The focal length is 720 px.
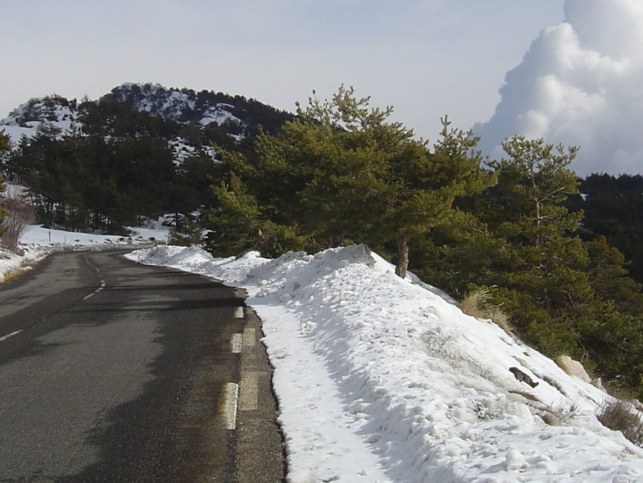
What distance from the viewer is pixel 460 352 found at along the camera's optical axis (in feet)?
31.9

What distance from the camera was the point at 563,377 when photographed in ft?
42.4

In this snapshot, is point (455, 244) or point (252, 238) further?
point (252, 238)

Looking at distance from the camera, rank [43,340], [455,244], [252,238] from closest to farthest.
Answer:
[43,340], [455,244], [252,238]

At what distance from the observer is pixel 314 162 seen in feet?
69.3

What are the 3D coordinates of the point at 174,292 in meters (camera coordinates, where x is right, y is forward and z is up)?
(-4.72, 23.07, -1.59)

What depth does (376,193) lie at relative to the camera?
61.5ft

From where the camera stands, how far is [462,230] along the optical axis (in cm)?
2293

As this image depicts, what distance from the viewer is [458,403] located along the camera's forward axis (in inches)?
281

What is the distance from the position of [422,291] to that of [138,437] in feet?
30.2

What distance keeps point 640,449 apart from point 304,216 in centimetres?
1677

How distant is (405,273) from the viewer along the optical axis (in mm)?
20027

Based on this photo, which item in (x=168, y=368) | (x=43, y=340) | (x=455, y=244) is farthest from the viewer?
(x=455, y=244)

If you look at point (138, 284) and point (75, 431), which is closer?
point (75, 431)

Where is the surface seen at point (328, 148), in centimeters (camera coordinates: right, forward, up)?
(18, 1927, 254)

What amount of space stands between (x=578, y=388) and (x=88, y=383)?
796 cm

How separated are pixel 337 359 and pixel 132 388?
9.25 ft

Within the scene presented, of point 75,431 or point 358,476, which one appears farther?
point 75,431

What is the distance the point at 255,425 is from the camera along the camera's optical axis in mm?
7396

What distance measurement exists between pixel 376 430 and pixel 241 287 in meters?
17.8

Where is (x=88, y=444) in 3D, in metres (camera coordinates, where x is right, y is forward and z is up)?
(-2.14, 6.66, -1.83)

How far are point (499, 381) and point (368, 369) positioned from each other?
1565 mm

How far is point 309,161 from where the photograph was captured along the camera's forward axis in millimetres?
21619
